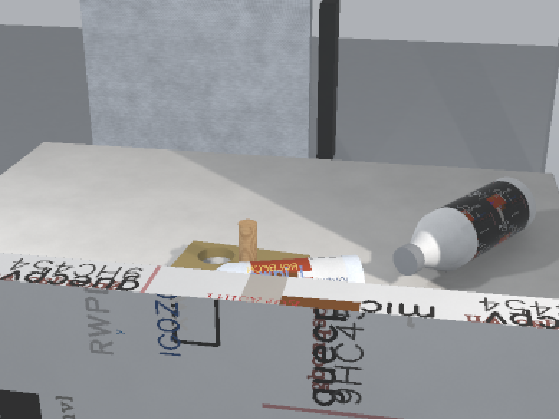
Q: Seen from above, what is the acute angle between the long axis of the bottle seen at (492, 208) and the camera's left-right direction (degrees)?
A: About 46 degrees.
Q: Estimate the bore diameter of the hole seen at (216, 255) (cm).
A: About 4.0 cm.
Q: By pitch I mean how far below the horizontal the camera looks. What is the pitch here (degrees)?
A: About 24 degrees.
